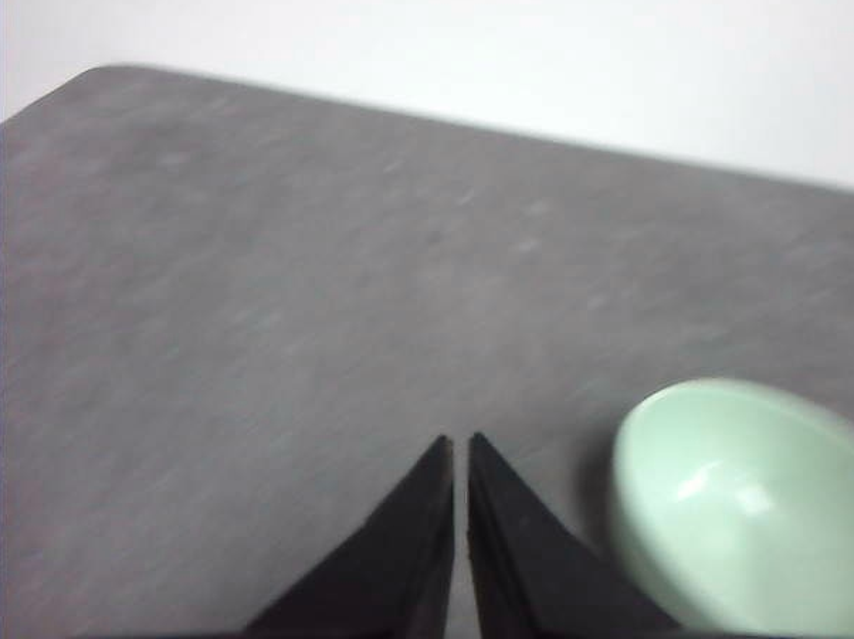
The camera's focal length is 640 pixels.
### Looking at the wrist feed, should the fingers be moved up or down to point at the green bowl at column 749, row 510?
Down, in its own frame.

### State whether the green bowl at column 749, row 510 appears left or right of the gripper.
That's right.

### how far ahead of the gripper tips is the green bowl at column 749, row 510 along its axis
I'd say 5.9 in.

